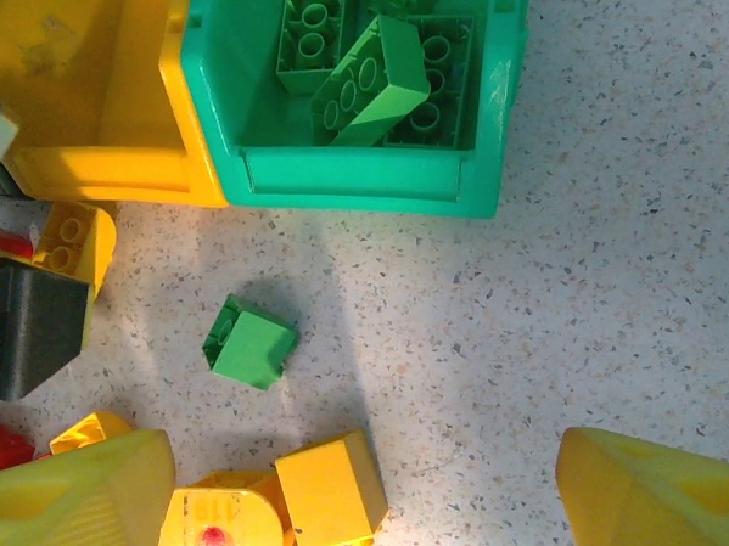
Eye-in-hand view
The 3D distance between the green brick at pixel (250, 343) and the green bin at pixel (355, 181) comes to 8.5 cm.
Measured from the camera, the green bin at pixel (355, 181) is 19.8 cm away.
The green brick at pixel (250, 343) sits 21.2 cm from the camera.
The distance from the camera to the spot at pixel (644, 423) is 19.3 cm.
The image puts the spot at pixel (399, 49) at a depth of 18.1 cm.
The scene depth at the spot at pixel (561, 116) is 22.1 cm.
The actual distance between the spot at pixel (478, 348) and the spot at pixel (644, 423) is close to 7.1 cm.
